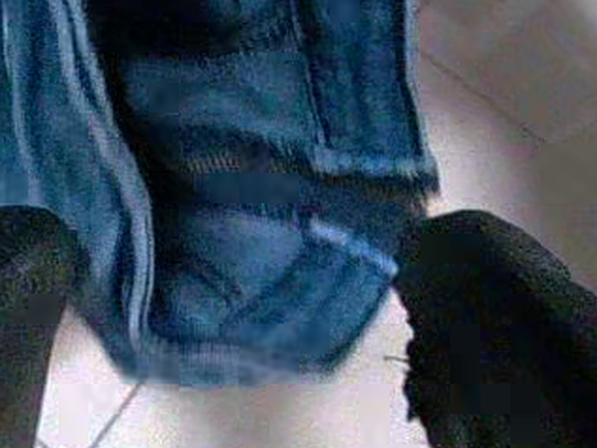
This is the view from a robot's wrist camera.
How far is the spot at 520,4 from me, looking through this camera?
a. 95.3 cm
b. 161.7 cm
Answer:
a
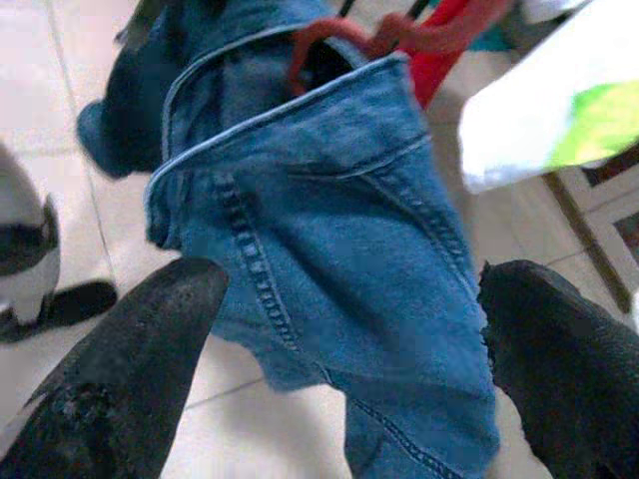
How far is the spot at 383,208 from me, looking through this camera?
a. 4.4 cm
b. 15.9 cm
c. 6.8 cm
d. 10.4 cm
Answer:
b
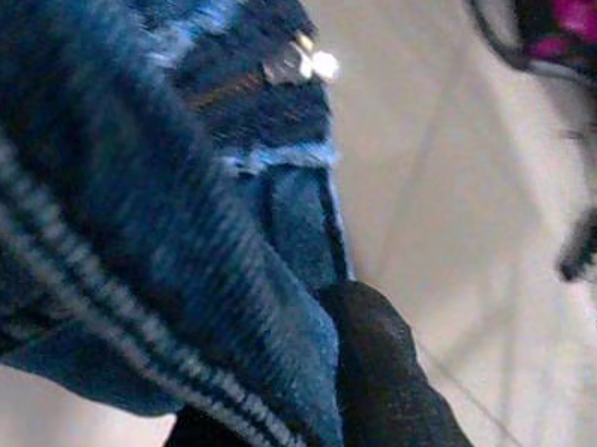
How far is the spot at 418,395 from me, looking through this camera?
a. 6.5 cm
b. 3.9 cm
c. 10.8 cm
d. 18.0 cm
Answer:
a
